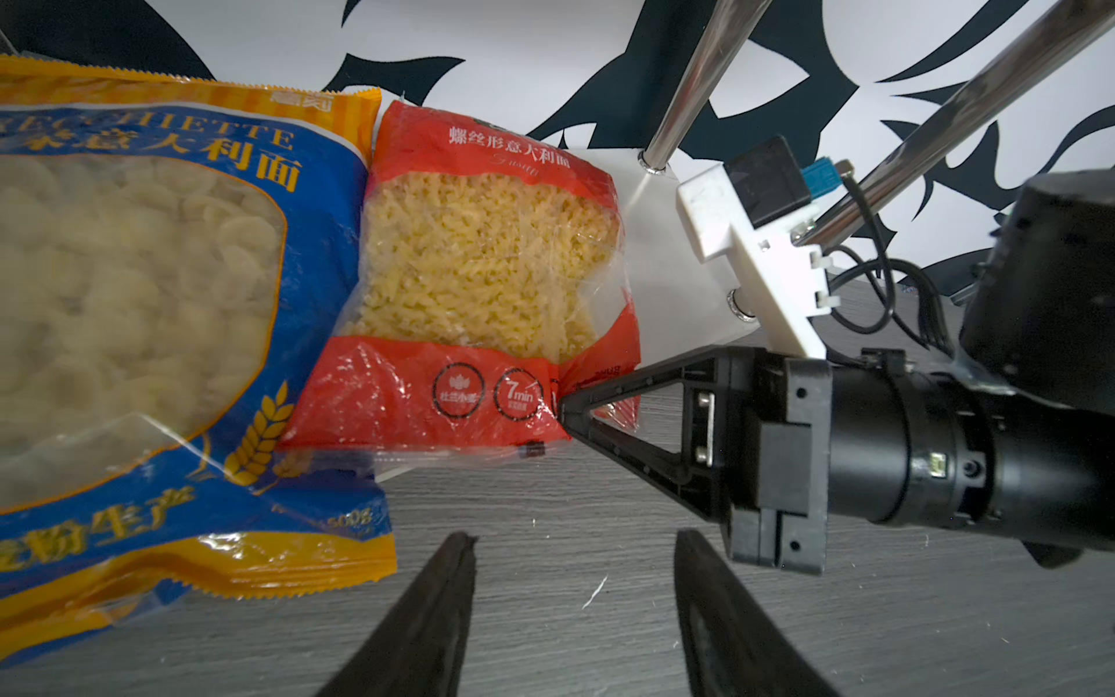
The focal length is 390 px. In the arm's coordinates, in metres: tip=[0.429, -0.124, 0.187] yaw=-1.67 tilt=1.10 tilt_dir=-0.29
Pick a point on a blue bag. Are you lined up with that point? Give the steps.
Blue bag: pixel (139, 290)
Going straight down, the gripper lands at: (511, 576)
Gap right in the picture ~ -0.140 m
Gap up in the picture ~ 0.076 m
Picture right, in the arm's axes = (cos(yaw), sin(yaw)) = (cos(-1.67), sin(-1.67)) = (-0.099, -0.995)
Picture up, in the arm's axes = (-sin(yaw), cos(yaw)) = (0.995, -0.099)
Move = gap right * picture right + gap up * picture up = -0.140 * (-0.099, -0.995) + 0.076 * (0.995, -0.099) = (0.089, 0.132) m
New position = tip + move = (0.429, -0.124) + (0.089, 0.132) = (0.518, 0.008) m
Distance to move = sqrt(0.089**2 + 0.132**2) = 0.159 m
Lined up (within 0.02 m)? 0.159 >= 0.02, so no
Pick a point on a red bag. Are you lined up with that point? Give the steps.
Red bag: pixel (483, 259)
Going straight down, the gripper lands at: (511, 576)
Gap right in the picture ~ -0.027 m
Gap up in the picture ~ 0.129 m
Picture right, in the arm's axes = (cos(yaw), sin(yaw)) = (cos(-1.67), sin(-1.67)) = (-0.099, -0.995)
Picture up, in the arm's axes = (-sin(yaw), cos(yaw)) = (0.995, -0.099)
Move = gap right * picture right + gap up * picture up = -0.027 * (-0.099, -0.995) + 0.129 * (0.995, -0.099) = (0.131, 0.014) m
New position = tip + move = (0.429, -0.124) + (0.131, 0.014) = (0.560, -0.110) m
Distance to move = sqrt(0.131**2 + 0.014**2) = 0.132 m
Lined up (within 0.02 m)? 0.132 >= 0.02, so no
